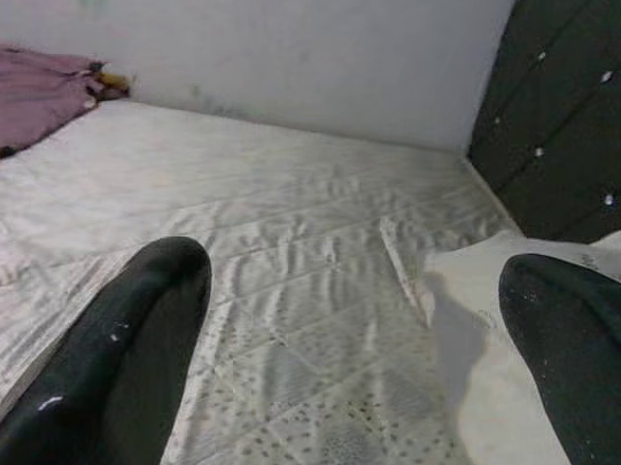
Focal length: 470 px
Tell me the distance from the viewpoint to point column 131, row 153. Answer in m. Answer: I'd estimate 1.080 meters.
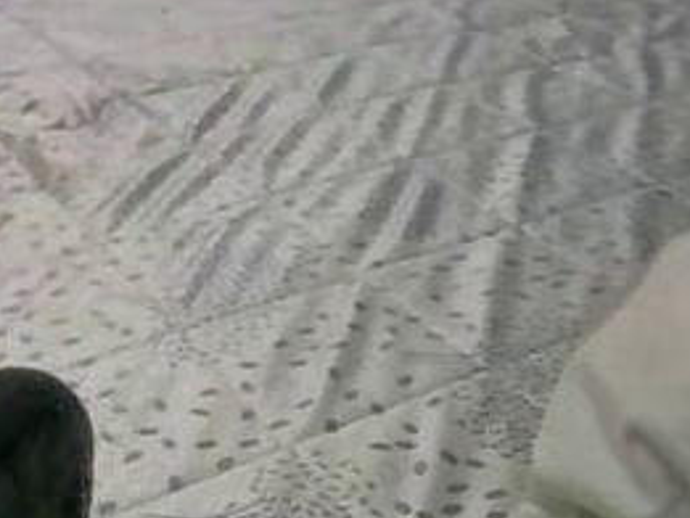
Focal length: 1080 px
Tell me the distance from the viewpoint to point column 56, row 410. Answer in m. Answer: I'd estimate 0.094 meters.
